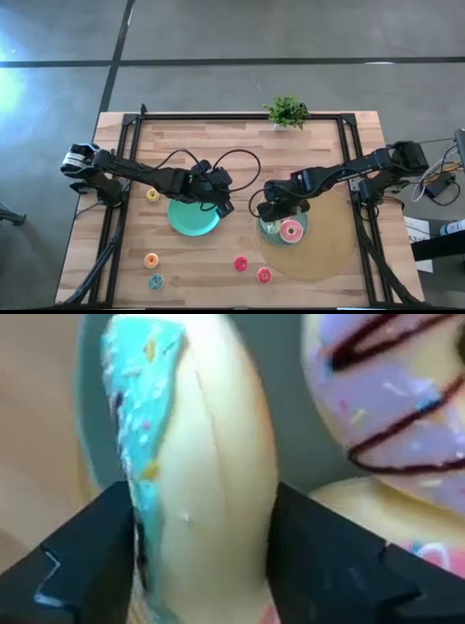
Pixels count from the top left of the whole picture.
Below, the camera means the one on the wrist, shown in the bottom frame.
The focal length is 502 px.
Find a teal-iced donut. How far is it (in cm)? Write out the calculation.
Location: (184, 442)
Opposite edges: (126, 478), (276, 451)
Size in pixels = √((276 - 126)² + (478 - 451)²) = 152 px
Real size ≈ 2.8 cm
Depth = focal length × real size / size in pixels = 502 × 2.8 / 152 = 9.2 cm
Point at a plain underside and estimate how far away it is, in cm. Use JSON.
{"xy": [246, 471], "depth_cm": 9.0}
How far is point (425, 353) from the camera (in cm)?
10.2
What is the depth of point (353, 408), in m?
0.111
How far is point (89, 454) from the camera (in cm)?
16.4
